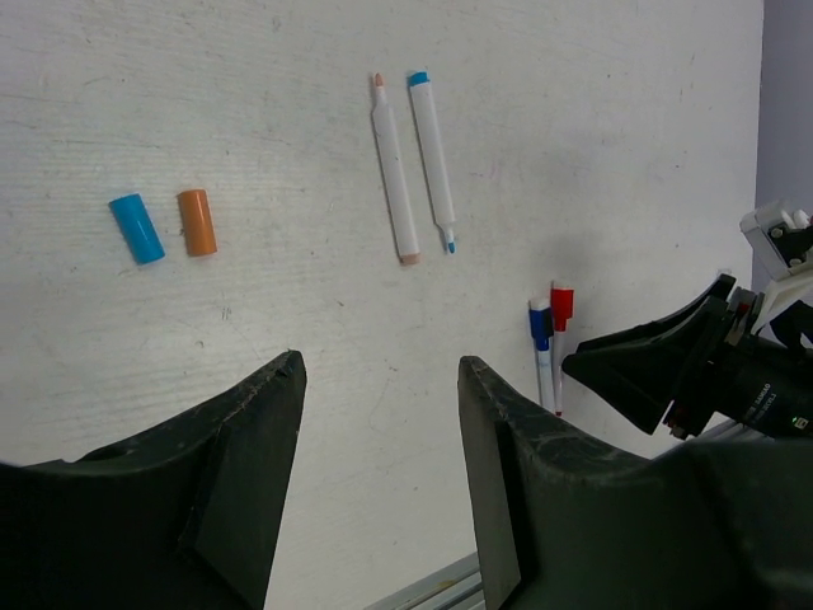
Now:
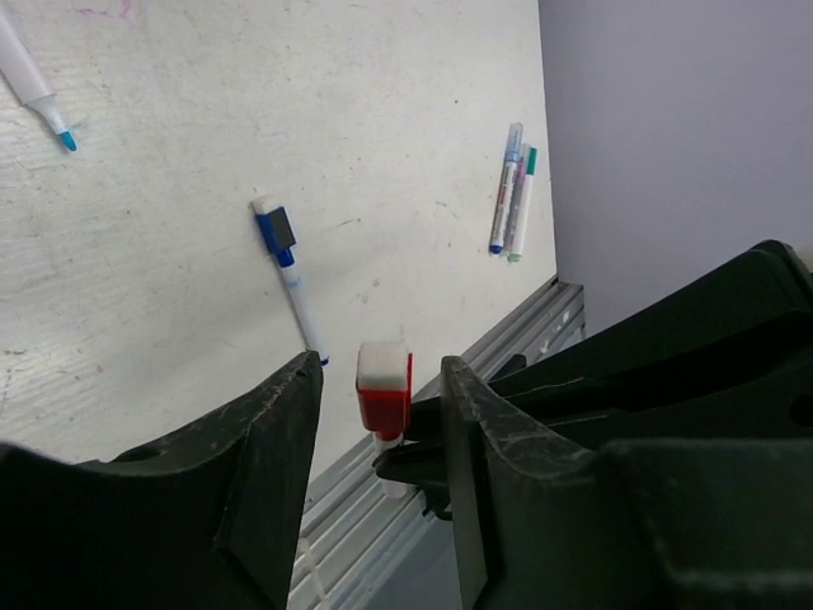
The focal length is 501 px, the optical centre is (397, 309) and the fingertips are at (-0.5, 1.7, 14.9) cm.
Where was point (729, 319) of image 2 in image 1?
out of view
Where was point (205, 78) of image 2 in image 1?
[521, 215]
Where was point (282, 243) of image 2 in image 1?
[545, 333]
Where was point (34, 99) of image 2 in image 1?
[445, 223]
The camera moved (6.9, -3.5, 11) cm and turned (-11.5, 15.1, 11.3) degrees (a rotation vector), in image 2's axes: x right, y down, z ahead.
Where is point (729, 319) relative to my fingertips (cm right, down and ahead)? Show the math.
Match in image 1: out of view, so can't triangulate
Depth by eye: about 13.0 cm
Right of the camera: about 8.8 cm
Down from the camera: about 0.3 cm
Offset = (right, down, depth) - fingertips = (8.8, 0.3, 13.0) - (-0.5, 1.7, 14.9) = (9.3, -1.4, -1.9) cm
Between the fingers? no
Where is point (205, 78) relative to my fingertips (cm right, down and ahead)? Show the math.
Match in image 1: (521, 215)
Lens distortion: small
Corrected for the turn = (521, 215) rotated by (11.5, -15.1, -11.3) degrees = (359, 99)
Disparity in x = 359 - 205 = 154 px
Pixels from centre = 359 - 397 = -38 px
Depth = (focal length * move right - pixels from centre * move ahead) / disparity = (501 * 6.9 - (-38) * 11) / 154 = (3456.9 - (-418)) / 154 = 3874.9 / 154 = 25.2 cm
Right of the camera: about -9.8 cm
Down from the camera: about -11.8 cm
Offset = (right, down, depth) - fingertips = (-9.8, -11.8, 25.2) - (-0.5, 1.7, 14.9) = (-9.3, -13.5, 10.3) cm
Between the fingers? no
